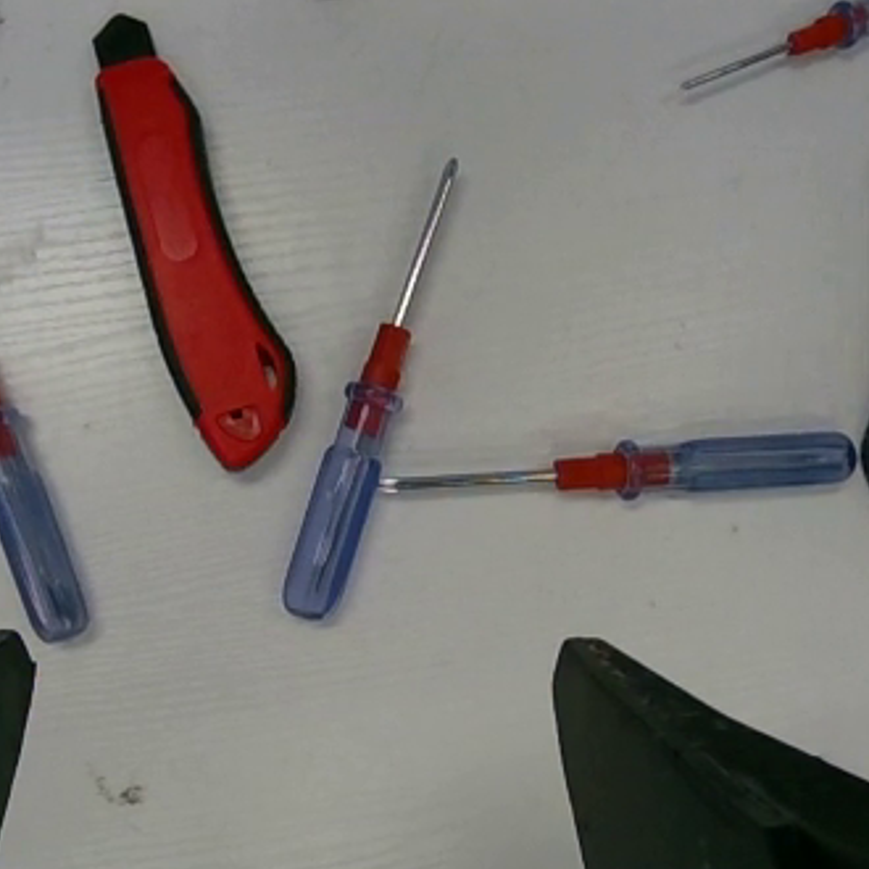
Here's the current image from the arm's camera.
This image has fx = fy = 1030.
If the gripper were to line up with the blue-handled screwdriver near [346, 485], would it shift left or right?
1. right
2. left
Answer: 1
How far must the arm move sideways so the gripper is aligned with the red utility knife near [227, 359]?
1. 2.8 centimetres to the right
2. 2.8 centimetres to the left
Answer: 2
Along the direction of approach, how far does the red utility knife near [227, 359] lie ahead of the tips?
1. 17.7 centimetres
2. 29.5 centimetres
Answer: 1
